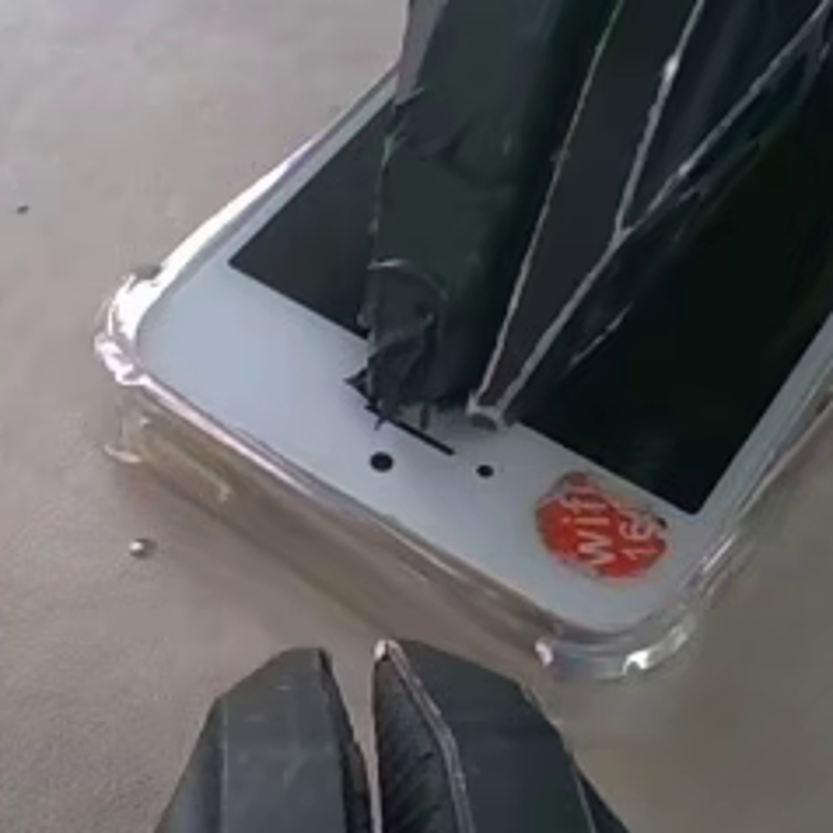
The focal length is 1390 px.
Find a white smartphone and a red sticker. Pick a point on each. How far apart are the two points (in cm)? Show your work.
White smartphone: at (299, 348), depth ≈ 12.6 cm
Red sticker: at (603, 523), depth ≈ 11.7 cm
Difference across the image ≈ 3.0 cm
Depth difference = 12.6 - 11.7 = 0.9 cm
Straight-line distance = √(difference across the image² + depth difference²) = √(3.0² + 0.9²) = 3.1 cm
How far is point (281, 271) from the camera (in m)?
0.13
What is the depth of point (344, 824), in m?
0.07
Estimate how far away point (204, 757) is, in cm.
8.9
